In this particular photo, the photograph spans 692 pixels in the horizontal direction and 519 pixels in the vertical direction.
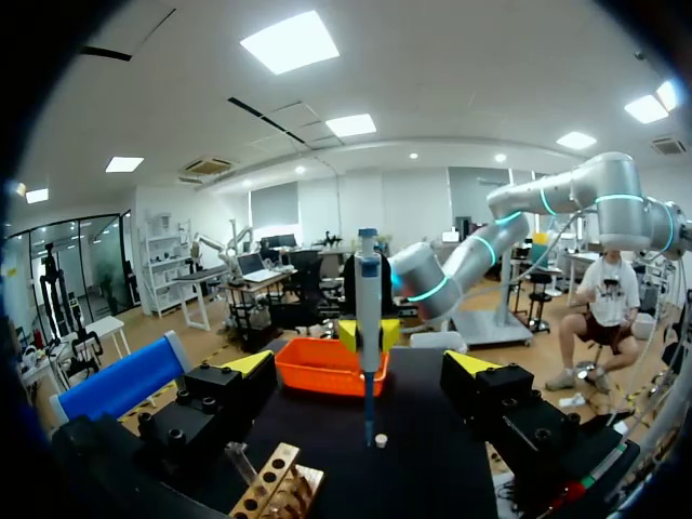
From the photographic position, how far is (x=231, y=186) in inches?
189.15

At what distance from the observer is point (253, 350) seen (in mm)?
2147

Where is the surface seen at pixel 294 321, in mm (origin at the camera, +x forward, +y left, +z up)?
(1804, 511, -419)

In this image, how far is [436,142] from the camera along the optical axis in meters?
3.154

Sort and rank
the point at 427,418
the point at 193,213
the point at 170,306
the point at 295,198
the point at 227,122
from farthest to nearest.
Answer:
the point at 295,198 > the point at 193,213 > the point at 170,306 > the point at 227,122 > the point at 427,418

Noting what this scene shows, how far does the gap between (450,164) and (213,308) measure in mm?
5735

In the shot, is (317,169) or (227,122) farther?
(317,169)

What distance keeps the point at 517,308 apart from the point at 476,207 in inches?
118.17

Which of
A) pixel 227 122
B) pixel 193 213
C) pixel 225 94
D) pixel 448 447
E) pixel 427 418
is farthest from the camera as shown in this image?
pixel 193 213

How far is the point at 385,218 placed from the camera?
16.952 ft

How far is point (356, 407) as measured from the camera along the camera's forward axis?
0.481 m

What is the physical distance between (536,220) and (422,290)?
606.9 centimetres

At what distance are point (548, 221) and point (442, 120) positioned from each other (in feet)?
13.915

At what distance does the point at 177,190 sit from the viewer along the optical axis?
3678 mm

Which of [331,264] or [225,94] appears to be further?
[331,264]

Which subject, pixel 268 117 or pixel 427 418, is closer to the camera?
pixel 427 418

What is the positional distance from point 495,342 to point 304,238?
195.76 inches

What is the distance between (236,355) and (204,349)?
0.490m

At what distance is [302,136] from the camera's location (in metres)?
2.971

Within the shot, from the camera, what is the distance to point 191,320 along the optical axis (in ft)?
9.606

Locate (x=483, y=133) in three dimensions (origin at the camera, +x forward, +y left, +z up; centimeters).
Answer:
(273.5, -199.4, 215.9)

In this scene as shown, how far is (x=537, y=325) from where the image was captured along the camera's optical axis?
1890mm

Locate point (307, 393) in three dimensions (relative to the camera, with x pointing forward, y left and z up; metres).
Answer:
(0.536, 0.131, -0.324)
